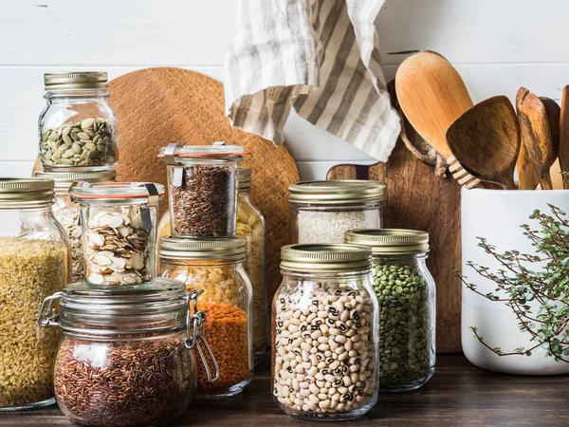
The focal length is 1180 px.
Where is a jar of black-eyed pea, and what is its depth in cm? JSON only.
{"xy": [324, 333], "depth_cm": 86.9}
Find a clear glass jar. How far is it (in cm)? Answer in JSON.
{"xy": [253, 259], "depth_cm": 103.4}
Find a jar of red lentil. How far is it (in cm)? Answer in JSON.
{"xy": [217, 305], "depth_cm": 94.0}
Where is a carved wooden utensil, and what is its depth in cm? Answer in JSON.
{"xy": [433, 102], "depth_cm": 103.5}
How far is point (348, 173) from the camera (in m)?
1.097
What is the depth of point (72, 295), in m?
0.868
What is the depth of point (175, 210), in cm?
95.7
